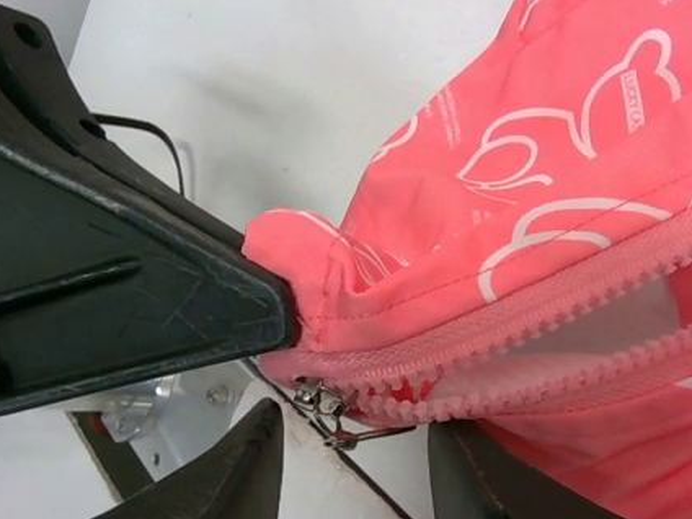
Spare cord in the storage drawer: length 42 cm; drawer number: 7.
Need depth of the jacket at pixel (650, 165) from the camera. (Unit: metres)
Answer: 0.128
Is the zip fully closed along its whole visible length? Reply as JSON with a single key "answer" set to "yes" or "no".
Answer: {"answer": "no"}
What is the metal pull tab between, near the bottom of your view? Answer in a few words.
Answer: Your two black gripper fingers
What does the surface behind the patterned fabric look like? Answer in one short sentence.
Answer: It is a plain white surface.
Estimate the distance that separates the jacket at pixel (650, 165) and the spot at pixel (346, 510). (Unit: metres)
Answer: 0.180
Roughly how much farther back than the spot at pixel (346, 510) is the spot at pixel (44, 446)? (Unit: metres)
Answer: 0.206
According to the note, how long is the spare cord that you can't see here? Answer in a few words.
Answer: 42 cm
